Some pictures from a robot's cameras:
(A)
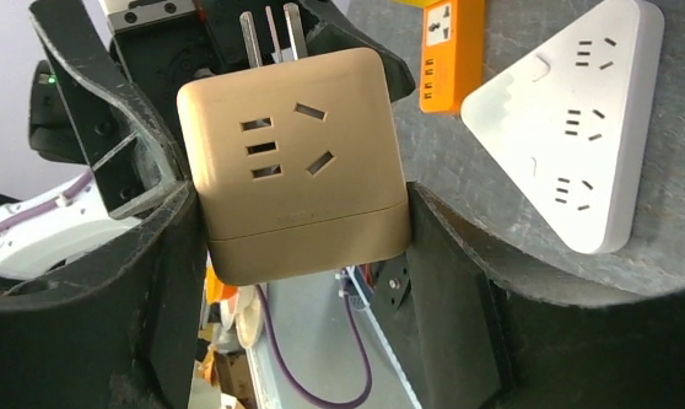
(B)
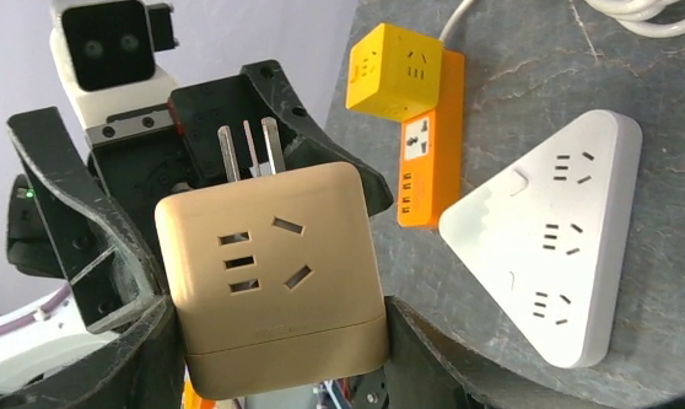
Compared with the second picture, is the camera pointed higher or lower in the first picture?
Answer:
Lower.
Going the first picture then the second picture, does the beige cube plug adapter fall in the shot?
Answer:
Yes.
